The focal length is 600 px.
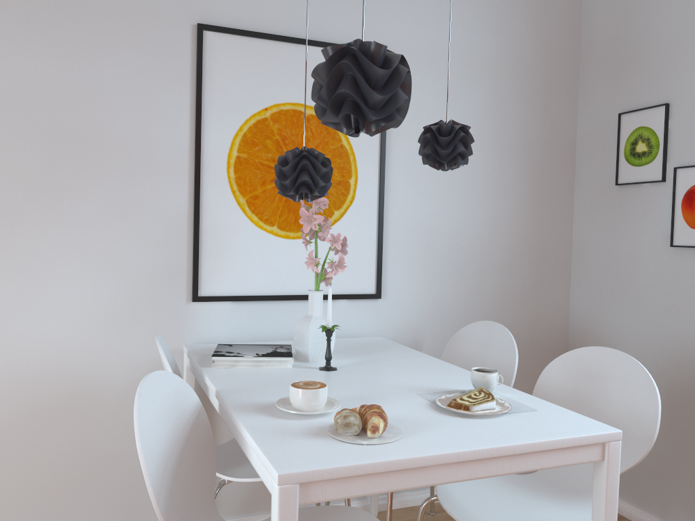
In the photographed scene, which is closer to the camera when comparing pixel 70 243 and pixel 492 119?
pixel 70 243

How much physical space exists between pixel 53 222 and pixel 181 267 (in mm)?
471

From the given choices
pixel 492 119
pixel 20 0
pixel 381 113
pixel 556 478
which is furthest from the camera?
pixel 492 119

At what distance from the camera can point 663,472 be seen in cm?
248

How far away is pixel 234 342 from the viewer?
2.38 meters

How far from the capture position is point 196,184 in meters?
2.28

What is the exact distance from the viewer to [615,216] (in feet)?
8.93

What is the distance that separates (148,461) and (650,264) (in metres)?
2.21

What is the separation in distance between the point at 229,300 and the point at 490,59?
63.2 inches

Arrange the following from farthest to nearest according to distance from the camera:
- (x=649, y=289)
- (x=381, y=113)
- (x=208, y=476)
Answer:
(x=649, y=289) > (x=381, y=113) > (x=208, y=476)

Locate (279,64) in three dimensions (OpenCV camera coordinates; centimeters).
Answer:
(-20, -75, 239)

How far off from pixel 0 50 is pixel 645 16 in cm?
256

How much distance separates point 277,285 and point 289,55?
0.92m

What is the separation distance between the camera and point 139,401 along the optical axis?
1301 mm

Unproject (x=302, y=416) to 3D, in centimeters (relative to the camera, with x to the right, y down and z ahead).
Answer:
(-6, 39, 144)

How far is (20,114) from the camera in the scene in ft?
6.80

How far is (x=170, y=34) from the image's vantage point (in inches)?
88.2

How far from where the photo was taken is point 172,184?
227 cm

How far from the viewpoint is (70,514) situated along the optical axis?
219cm

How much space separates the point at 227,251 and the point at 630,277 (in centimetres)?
175

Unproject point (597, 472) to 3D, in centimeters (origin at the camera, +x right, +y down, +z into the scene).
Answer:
(63, 51, 141)

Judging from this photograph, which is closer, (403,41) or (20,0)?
(20,0)

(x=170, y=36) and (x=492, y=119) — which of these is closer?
(x=170, y=36)
